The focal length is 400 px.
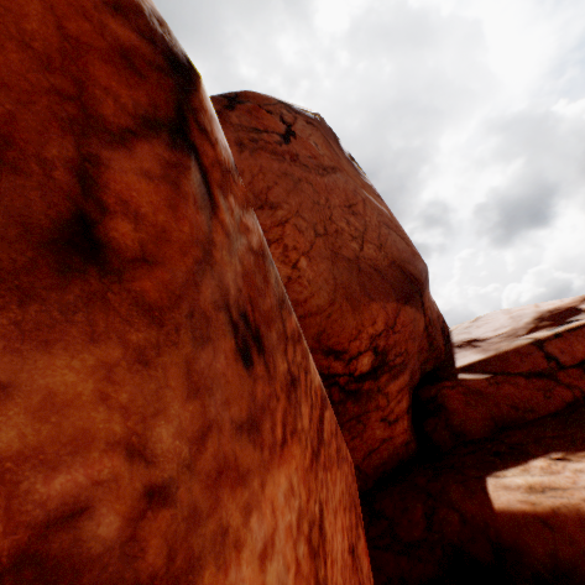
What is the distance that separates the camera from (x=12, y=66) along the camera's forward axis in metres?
1.36

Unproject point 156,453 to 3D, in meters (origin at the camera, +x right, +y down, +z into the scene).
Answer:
(-0.47, 0.55, 1.39)

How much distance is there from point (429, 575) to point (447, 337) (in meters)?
8.98

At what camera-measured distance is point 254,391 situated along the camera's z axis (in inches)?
87.5

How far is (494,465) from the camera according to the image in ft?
29.8

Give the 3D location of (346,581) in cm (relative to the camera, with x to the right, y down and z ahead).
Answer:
(48, 253, 345)

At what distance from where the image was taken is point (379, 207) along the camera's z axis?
12696 mm

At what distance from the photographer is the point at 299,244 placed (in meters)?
8.84

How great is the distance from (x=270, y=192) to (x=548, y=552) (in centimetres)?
890

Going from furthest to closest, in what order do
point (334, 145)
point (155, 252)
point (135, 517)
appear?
point (334, 145) > point (155, 252) > point (135, 517)

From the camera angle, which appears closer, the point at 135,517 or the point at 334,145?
the point at 135,517

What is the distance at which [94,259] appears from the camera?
1.41m

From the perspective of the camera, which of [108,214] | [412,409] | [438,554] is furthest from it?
[412,409]

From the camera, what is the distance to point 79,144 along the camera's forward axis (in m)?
1.48

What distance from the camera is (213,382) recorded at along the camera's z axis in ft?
5.94

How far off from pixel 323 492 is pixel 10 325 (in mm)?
2765

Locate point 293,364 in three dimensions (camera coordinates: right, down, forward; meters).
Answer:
(0.02, 0.54, 3.00)

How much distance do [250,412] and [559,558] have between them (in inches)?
318

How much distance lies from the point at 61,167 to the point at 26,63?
374 mm

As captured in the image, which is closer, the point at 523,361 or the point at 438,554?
the point at 438,554

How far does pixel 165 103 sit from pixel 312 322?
7.25 meters

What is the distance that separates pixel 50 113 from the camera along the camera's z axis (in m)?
1.42

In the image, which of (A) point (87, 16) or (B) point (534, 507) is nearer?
(A) point (87, 16)
